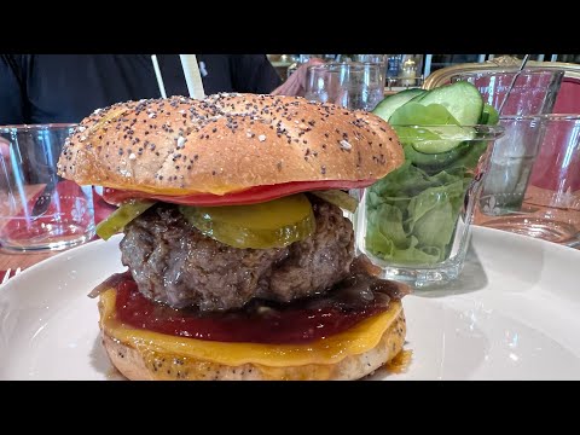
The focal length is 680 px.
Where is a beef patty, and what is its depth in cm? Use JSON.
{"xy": [230, 267], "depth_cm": 24.5}
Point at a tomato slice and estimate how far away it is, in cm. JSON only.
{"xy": [236, 197], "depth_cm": 23.0}
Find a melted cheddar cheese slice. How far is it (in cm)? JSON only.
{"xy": [253, 352], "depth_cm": 23.2}
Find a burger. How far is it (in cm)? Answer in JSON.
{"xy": [239, 238], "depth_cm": 23.6}
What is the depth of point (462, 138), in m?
0.296
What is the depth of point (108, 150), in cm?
23.8
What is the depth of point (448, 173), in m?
0.307
